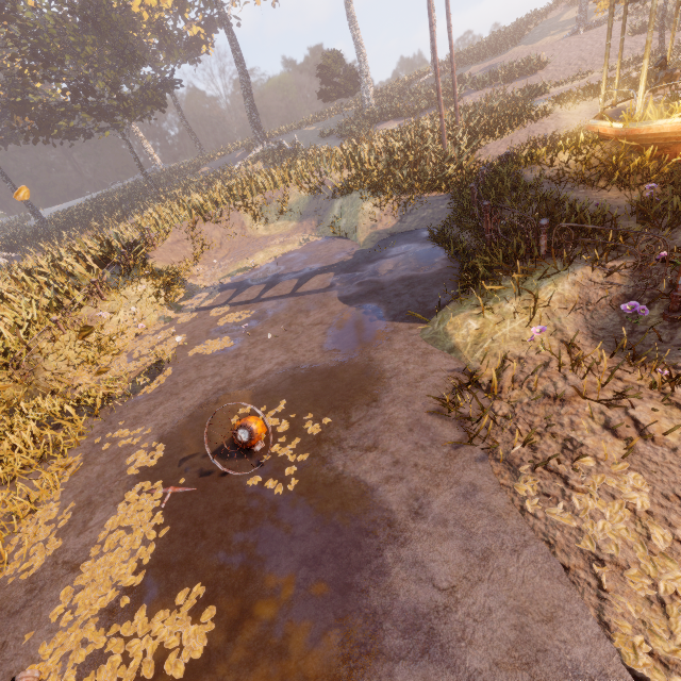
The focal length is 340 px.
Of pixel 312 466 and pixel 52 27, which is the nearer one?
pixel 312 466

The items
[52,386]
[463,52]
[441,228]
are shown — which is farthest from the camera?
[463,52]

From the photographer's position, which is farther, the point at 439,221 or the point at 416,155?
the point at 416,155

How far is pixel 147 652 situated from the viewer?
326 cm

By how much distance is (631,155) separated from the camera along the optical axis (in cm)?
805

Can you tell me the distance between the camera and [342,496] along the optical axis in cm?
408

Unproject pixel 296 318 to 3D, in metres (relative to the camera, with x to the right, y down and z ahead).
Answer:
(-1.11, -0.55, 8.55)

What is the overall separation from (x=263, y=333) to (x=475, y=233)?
5.90 meters

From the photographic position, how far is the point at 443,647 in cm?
272

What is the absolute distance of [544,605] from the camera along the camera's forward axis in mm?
2754

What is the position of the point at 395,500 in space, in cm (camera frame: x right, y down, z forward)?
(62, 181, 385)

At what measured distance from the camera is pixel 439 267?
8.66 m

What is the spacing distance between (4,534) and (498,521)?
688 centimetres

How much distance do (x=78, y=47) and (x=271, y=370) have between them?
3990 centimetres

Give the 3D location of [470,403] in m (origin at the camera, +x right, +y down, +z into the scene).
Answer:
(1.80, 0.87, 4.70)

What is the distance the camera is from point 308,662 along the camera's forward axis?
2879 millimetres

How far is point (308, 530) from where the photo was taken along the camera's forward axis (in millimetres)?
3848

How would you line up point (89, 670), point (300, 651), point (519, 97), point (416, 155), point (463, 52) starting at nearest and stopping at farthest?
1. point (300, 651)
2. point (89, 670)
3. point (416, 155)
4. point (519, 97)
5. point (463, 52)

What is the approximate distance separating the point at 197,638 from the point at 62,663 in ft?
4.90

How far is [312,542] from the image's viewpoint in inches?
147

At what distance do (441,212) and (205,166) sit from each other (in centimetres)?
4550

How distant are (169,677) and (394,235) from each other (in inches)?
457

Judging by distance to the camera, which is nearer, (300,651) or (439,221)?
(300,651)
